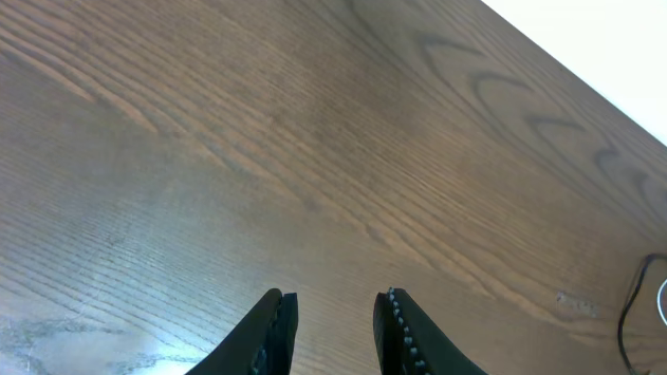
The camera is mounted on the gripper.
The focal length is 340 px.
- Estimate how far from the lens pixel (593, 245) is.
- I'd say 505 millimetres.
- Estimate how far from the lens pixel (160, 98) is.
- I'd say 342 millimetres.
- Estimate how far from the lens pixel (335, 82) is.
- I'd say 395 millimetres.
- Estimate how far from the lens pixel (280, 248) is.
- I'd say 372 millimetres.
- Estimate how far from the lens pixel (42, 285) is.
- I'd say 310 millimetres.
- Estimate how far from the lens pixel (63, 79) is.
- I'd say 319 millimetres.
